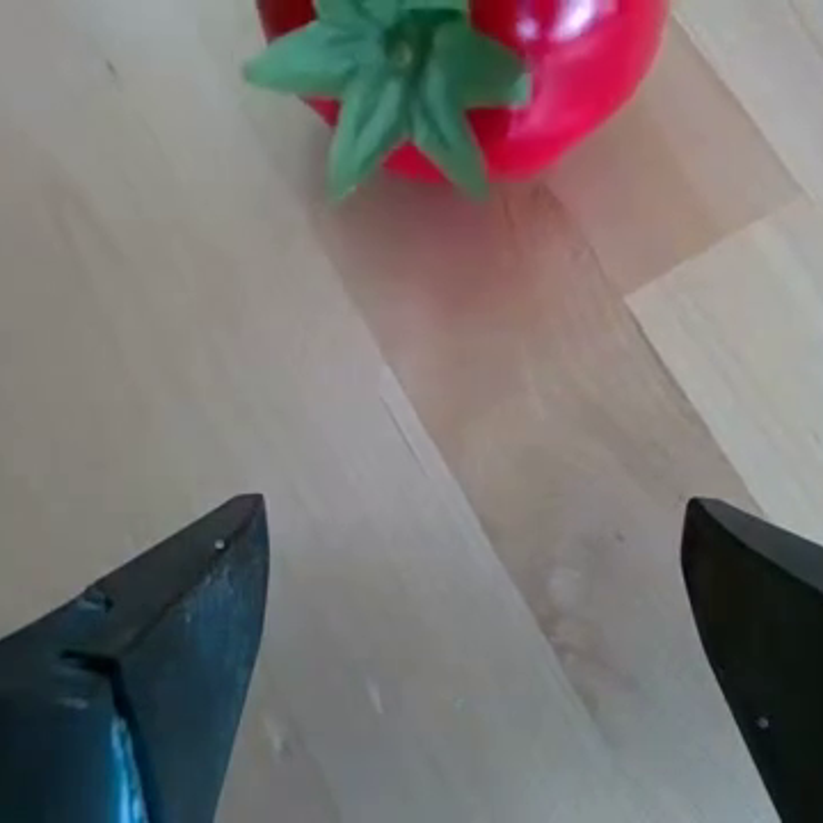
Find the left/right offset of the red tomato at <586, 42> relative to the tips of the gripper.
right: 16 millimeters
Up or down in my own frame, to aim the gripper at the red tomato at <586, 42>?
up
